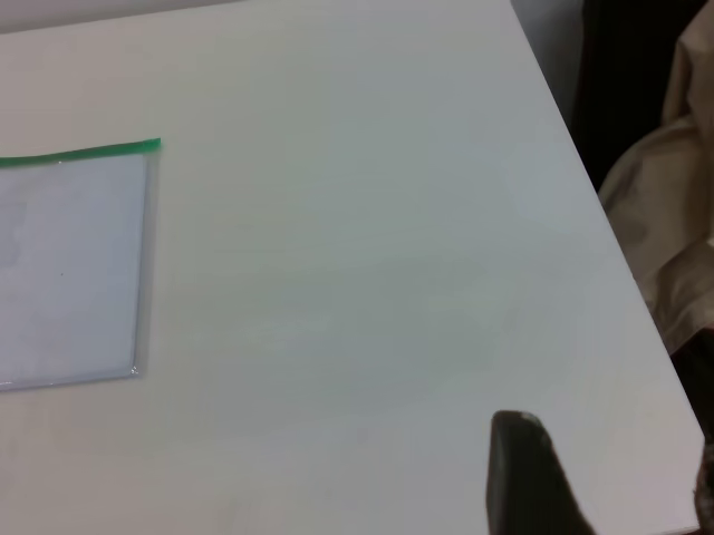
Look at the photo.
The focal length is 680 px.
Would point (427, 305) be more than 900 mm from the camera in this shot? No.
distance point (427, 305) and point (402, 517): Approx. 160 mm.
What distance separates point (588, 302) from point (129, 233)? Approx. 379 mm.
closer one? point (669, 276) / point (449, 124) Point (449, 124).
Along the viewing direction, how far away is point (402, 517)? Approx. 441 mm.
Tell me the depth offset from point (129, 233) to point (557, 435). Approx. -115 mm.
